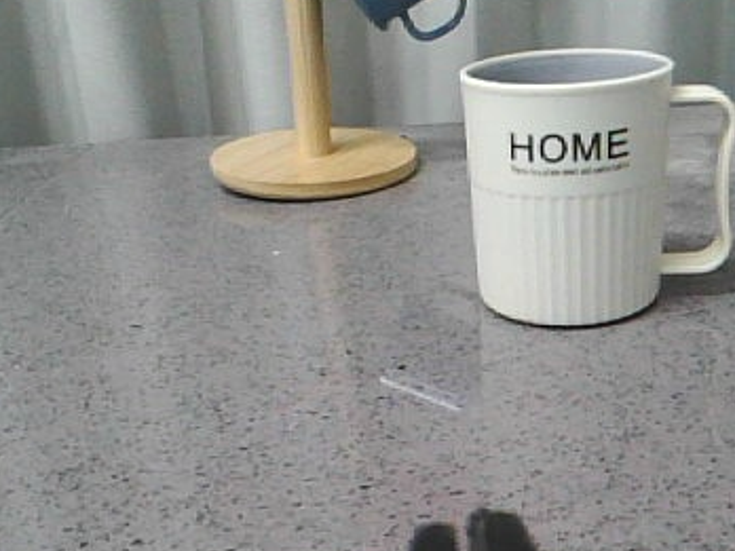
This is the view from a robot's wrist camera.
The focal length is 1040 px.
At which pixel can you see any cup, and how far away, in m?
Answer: 567,191, 0.384 m
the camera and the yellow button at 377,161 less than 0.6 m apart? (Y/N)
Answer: can't see any yellow button
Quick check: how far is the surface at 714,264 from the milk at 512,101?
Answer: milk not found
